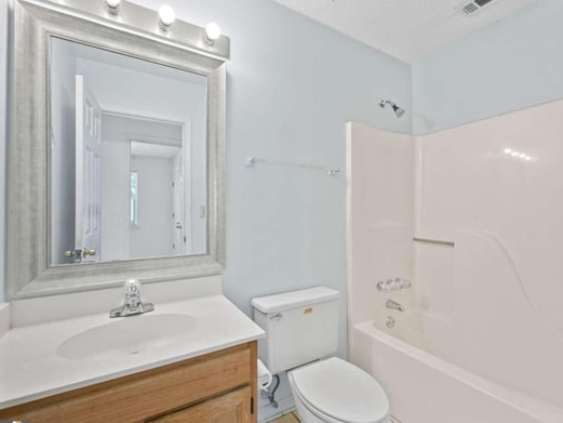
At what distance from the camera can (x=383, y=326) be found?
2026 millimetres

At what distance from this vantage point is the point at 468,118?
200 centimetres

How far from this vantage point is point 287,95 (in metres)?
1.75

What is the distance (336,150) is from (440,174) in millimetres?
846

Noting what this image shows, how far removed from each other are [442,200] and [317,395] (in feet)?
5.19

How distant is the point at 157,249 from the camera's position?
1420mm

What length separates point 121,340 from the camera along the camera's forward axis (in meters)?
1.21

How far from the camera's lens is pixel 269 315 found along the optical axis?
1.50 metres

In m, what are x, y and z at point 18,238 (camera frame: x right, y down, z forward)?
(-0.97, 0.10, 1.15)

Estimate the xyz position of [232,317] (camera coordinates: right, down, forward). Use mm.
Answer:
(-195, 439, 1209)

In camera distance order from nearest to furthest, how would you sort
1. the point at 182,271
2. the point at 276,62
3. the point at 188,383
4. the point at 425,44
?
the point at 188,383
the point at 182,271
the point at 276,62
the point at 425,44

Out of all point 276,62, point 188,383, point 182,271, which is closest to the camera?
point 188,383

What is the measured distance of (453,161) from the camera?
1.99 m

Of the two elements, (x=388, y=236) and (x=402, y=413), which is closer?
(x=402, y=413)

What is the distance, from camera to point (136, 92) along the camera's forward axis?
1.41m

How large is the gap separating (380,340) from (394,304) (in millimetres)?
364

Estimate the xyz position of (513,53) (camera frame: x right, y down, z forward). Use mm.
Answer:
(1517, -1029, 1744)

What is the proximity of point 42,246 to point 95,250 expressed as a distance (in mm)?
174

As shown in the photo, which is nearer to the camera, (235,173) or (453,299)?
(235,173)

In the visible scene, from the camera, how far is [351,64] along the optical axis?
2.02m

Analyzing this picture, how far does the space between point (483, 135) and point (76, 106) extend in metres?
2.28

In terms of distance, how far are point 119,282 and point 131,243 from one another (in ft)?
0.58

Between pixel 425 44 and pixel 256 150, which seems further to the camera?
pixel 425 44
